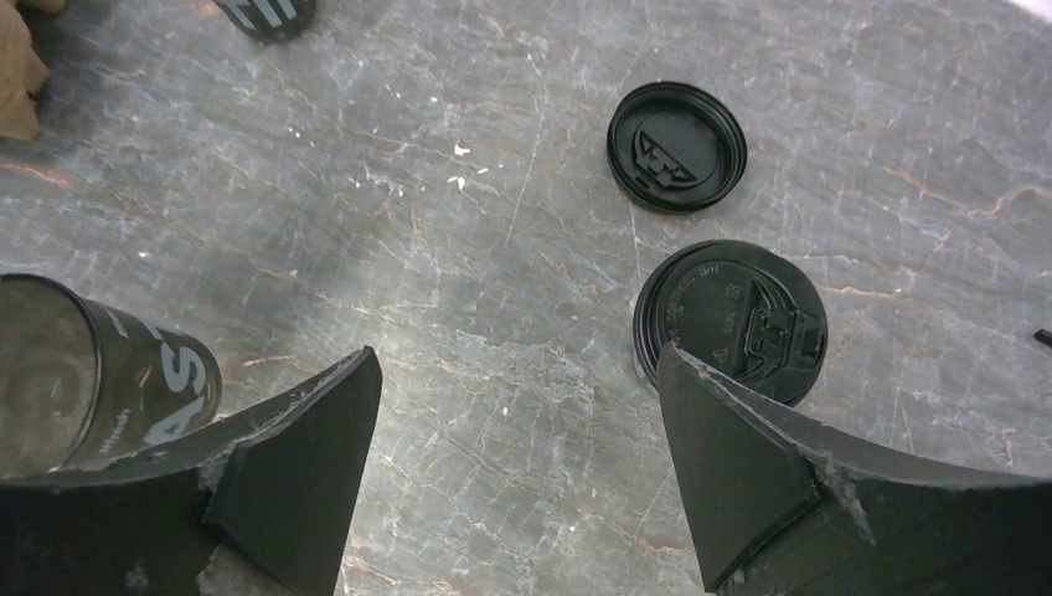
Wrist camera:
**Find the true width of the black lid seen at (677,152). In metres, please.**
0.094 m

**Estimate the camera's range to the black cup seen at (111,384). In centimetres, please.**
20.4 cm

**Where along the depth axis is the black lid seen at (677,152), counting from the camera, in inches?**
14.2 in

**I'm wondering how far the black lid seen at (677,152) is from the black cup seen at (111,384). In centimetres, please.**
33.4 cm

